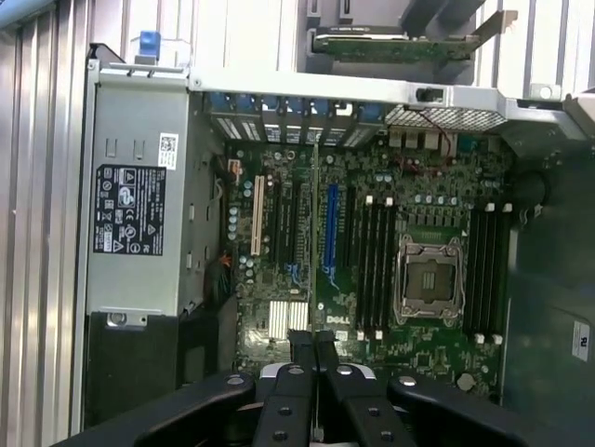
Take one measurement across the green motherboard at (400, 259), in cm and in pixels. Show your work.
Actual span ≈ 31.2 cm
Endpoints: (228, 250), (505, 265)
Span in pixels = √((505 − 228)² + (265 − 250)²) = 277 px
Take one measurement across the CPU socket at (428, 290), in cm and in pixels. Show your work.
Actual span ≈ 8.2 cm
Endpoints: (427, 317), (431, 245)
Span in pixels = √((431 − 427)² + (317 − 245)²) = 72 px
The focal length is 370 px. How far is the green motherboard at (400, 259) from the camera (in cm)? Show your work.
Distance from the camera = focal length × actual span ÷ span in pixels = 370 × 31.2 ÷ 277 = 41.7 cm
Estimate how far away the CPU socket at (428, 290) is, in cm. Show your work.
Distance from the camera = focal length × actual span ÷ span in pixels = 370 × 8.2 ÷ 72 = 42.1 cm
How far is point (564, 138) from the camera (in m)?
0.30
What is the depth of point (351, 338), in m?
0.41
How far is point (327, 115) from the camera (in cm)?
30.1
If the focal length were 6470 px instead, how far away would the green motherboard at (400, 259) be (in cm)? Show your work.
Distance from the camera = focal length × actual span ÷ span in pixels = 6470 × 31.2 ÷ 277 = 728.8 cm
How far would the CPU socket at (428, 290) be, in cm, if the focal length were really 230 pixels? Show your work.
Distance from the camera = focal length × actual span ÷ span in pixels = 230 × 8.2 ÷ 72 = 26.2 cm
